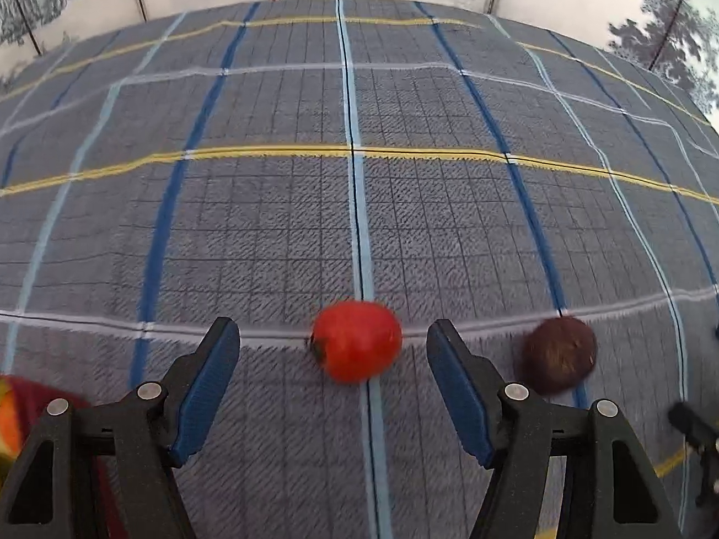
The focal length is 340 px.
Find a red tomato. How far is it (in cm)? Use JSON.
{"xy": [356, 337], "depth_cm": 11.5}
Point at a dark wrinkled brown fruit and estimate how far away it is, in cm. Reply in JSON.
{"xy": [558, 354], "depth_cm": 11.2}
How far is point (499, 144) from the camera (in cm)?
20.8
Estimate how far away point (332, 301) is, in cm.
15.0
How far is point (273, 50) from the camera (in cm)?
27.2
